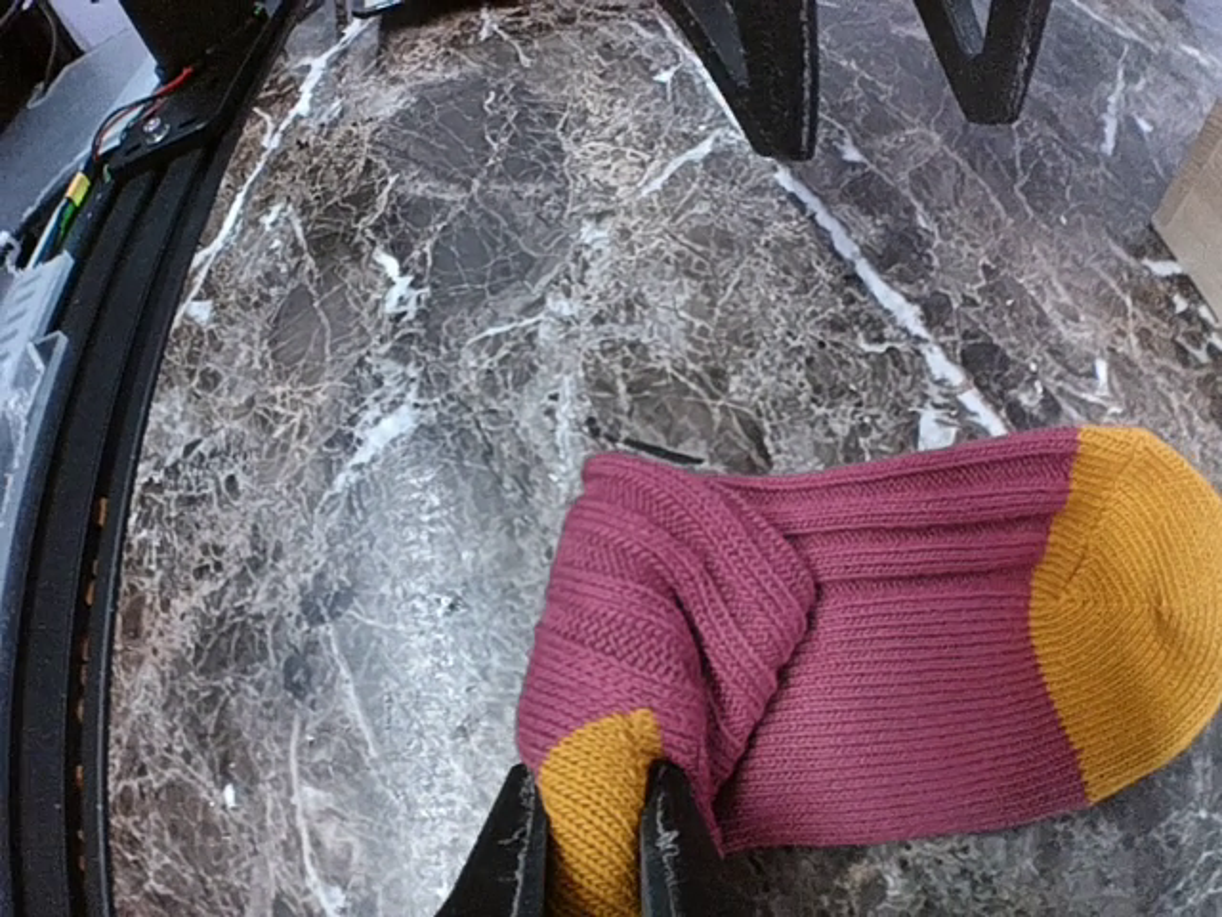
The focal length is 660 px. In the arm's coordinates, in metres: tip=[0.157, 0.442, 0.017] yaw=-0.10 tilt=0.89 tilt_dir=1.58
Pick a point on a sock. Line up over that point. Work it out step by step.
Sock: pixel (965, 639)
Where the gripper would land: (608, 785)
Error right in the picture: about 0.064 m
Error up in the picture: about 0.021 m
Picture right, in the arm's axes = (cos(yaw), sin(yaw)) = (cos(-0.10), sin(-0.10)) = (0.995, -0.100)
Picture up, in the arm's axes = (-sin(yaw), cos(yaw)) = (0.100, 0.995)
Move = error right * picture right + error up * picture up = 0.064 * (0.995, -0.100) + 0.021 * (0.100, 0.995) = (0.066, 0.014) m
New position = tip + move = (0.157, 0.442) + (0.066, 0.014) = (0.223, 0.456) m
Distance to move = sqrt(0.066^2 + 0.014^2) = 0.067 m
Lined up before moving (within 0.02 m)? 0.067 >= 0.02, so no
